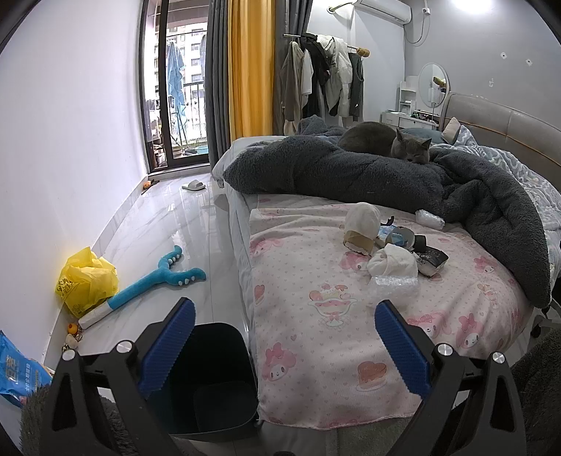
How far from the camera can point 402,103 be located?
85.44 inches

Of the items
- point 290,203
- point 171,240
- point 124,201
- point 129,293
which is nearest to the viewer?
point 290,203

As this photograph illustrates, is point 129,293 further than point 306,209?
Yes

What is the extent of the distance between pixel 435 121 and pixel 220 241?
90.59 inches

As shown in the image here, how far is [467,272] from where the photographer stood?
0.285 m

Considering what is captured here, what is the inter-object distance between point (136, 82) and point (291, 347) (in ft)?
8.285

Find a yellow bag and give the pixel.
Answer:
(87, 282)

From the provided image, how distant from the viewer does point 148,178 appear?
6.647 ft

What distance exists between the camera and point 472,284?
0.840 ft

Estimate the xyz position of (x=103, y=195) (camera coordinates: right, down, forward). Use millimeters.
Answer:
(-1156, -224, 1129)

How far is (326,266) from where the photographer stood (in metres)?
0.310

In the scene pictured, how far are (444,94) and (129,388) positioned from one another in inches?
106.22

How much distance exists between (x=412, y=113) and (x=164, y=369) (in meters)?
2.874

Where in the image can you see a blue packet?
[13,368]

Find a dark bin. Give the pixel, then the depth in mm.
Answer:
(208, 376), 486 mm

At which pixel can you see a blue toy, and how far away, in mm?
[157,276], 853 mm

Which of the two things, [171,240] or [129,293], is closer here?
[129,293]

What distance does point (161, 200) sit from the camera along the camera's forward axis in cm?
164.1

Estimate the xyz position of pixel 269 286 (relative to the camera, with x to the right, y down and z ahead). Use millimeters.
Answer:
(-16, 83, 313)

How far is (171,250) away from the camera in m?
1.079

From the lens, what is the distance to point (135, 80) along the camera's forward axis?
59.73 inches
